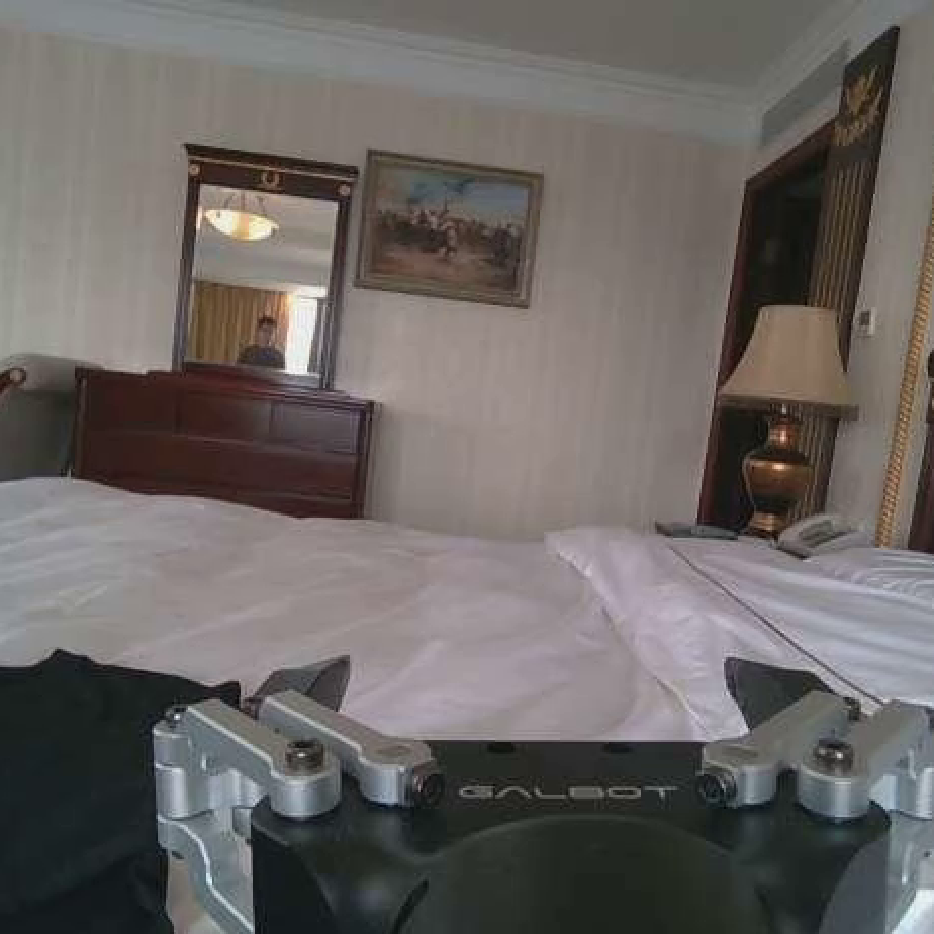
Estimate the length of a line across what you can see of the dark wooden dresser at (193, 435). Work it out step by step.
True size ≈ 114.0 cm
Endpoints: (77, 420), (366, 459)
Apparent size = √((366 - 77)² + (459 - 420)²) = 292 px
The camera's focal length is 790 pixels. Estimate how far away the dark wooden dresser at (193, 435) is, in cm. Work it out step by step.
Distance = focal length · true size / apparent size = 790 · 114.0 / 292 = 308.4 cm
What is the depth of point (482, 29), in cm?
336.7
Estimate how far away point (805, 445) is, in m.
2.64
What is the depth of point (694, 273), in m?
3.75
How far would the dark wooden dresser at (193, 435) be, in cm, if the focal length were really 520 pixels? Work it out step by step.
Distance = focal length · true size / apparent size = 520 · 114.0 / 292 = 203.0 cm
